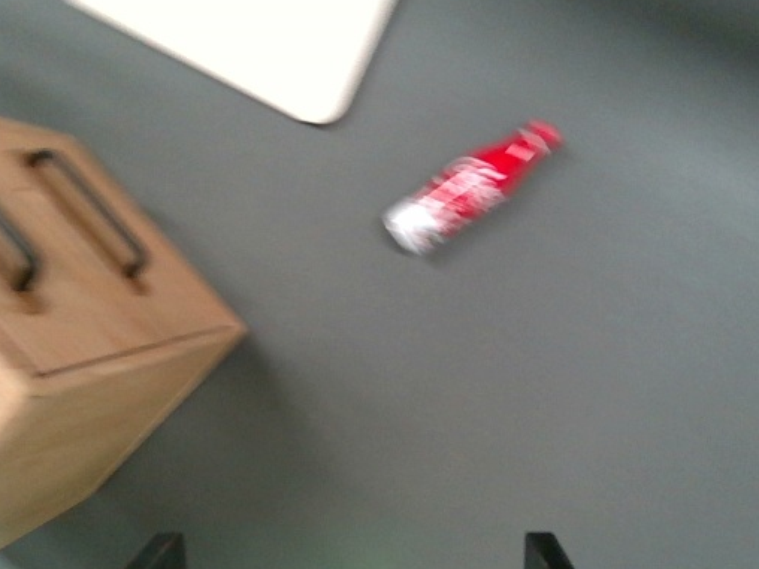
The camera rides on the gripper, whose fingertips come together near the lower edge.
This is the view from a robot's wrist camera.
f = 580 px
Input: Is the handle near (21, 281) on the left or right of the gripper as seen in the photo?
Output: The answer is left.
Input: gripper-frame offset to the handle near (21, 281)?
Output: Move 28.1 centimetres left, 6.6 centimetres up and 30.9 centimetres forward.
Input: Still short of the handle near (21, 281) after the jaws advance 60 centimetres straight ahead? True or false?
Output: False.
